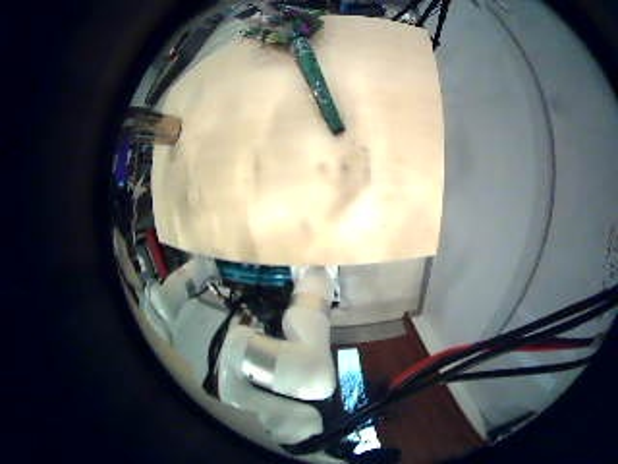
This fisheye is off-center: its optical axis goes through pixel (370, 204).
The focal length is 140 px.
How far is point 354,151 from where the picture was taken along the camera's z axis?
1.026 feet

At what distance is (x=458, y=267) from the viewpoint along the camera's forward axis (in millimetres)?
762

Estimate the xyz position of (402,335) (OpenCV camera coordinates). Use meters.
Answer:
(0.317, 1.327, 1.126)

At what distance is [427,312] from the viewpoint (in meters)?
1.172

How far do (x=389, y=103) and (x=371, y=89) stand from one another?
5.5 cm

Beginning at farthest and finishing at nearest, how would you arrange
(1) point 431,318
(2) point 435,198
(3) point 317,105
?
(1) point 431,318 > (2) point 435,198 > (3) point 317,105

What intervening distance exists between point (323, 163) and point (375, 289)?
1313 millimetres

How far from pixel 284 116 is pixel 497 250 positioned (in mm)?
885

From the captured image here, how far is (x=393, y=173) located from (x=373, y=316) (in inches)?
63.06

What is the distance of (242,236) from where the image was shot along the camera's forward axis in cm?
29.0

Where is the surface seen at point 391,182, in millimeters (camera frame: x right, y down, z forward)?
(47, -52, 339)

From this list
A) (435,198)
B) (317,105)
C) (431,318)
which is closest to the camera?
(317,105)

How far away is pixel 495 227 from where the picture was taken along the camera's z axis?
0.483m

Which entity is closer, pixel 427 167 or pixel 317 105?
pixel 317 105

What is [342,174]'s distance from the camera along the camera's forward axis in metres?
0.316

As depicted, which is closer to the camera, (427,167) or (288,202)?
(288,202)

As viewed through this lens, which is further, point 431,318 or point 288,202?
point 431,318

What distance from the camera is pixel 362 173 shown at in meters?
0.323

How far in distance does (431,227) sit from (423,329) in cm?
138.1

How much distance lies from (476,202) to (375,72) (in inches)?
25.01

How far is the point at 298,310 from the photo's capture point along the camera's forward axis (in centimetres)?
21.3

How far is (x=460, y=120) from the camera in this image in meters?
0.513

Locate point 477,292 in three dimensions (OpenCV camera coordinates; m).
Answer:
(0.571, 0.474, 0.584)
